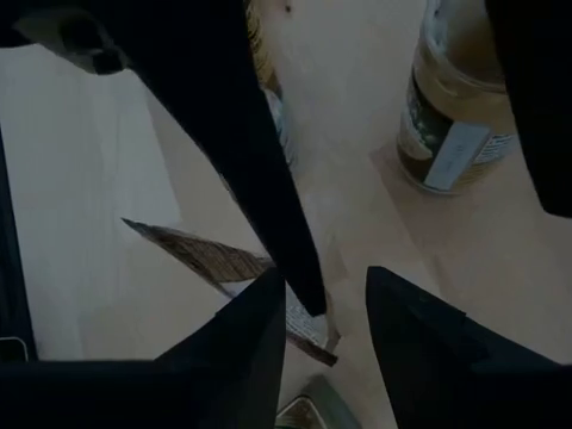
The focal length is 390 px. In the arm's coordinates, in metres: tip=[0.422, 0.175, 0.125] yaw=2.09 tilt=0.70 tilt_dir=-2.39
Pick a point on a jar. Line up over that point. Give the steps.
Jar: pixel (457, 137)
Going straight down, the gripper lands at: (325, 282)
Offset right in the image ~ 0.053 m
Offset up in the image ~ 0.066 m
Image right, in the arm's axes = (cos(yaw), sin(yaw)) = (cos(2.09), sin(2.09)) = (-0.496, 0.868)
Image up, in the arm's axes = (-sin(yaw), cos(yaw)) = (-0.868, -0.496)
Move = offset right * image right + offset up * image up = 0.053 * (-0.496, 0.868) + 0.066 * (-0.868, -0.496) = (-0.084, 0.013) m
Target = tip + move = (0.422, 0.175) + (-0.084, 0.013) = (0.338, 0.188) m
Distance to move = sqrt((-0.084)**2 + 0.013**2) = 0.085 m
Lined up before the move (within 0.02 m)? 0.085 >= 0.02, so no
